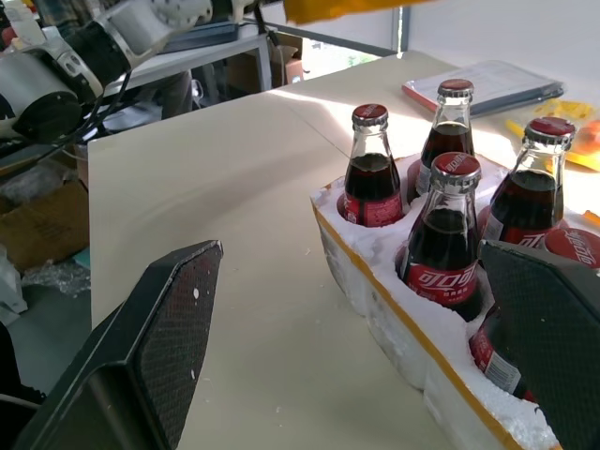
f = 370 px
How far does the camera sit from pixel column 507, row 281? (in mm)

About 89 millimeters.

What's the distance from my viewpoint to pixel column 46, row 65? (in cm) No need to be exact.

About 34 centimeters.

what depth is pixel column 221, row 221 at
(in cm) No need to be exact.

About 49 centimeters.

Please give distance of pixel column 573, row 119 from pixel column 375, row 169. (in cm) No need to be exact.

About 36 centimeters.

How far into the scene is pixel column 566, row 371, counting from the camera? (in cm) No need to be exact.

About 7 centimeters.

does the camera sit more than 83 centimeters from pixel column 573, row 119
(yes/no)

No.

